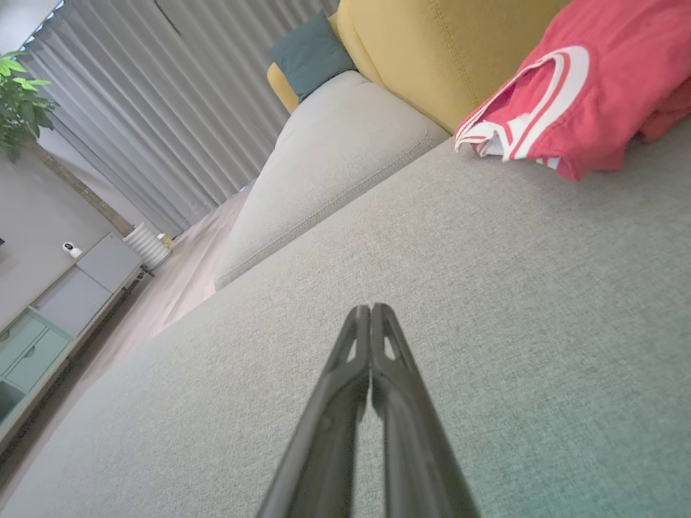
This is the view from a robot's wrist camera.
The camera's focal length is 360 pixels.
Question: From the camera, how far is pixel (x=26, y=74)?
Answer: Looks like 290.2 centimetres.

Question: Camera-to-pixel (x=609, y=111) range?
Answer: Around 17.9 centimetres.

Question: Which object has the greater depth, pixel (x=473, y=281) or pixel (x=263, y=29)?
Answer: Pixel (x=263, y=29) is farther.

